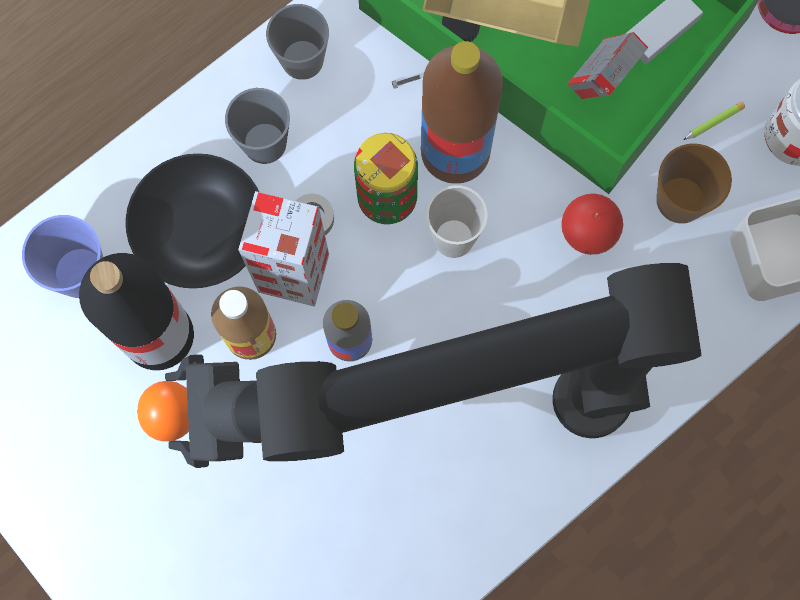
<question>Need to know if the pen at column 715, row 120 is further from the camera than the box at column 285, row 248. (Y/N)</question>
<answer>Y</answer>
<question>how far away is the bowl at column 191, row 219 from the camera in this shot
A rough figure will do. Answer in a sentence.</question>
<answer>The distance between the camera and the bowl at column 191, row 219 comes out to 6 feet.</answer>
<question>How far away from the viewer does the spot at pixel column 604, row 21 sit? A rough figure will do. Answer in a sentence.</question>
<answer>From where the picture was taken, the spot at pixel column 604, row 21 is about 6 feet away.</answer>
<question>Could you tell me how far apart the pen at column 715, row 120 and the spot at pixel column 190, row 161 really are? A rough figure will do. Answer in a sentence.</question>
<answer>The direct distance between the pen at column 715, row 120 and the spot at pixel column 190, row 161 works out to 2 feet.</answer>
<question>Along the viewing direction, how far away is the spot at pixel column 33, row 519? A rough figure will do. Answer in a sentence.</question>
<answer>Measured from the camera, the spot at pixel column 33, row 519 is 6 feet away.</answer>
